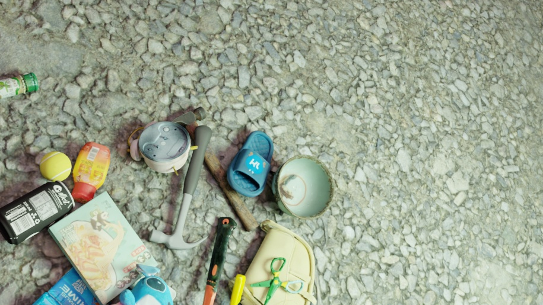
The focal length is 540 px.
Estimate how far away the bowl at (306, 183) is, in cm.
135.3
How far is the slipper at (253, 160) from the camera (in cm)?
133.6
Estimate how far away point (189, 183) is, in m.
1.253
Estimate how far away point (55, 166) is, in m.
1.127
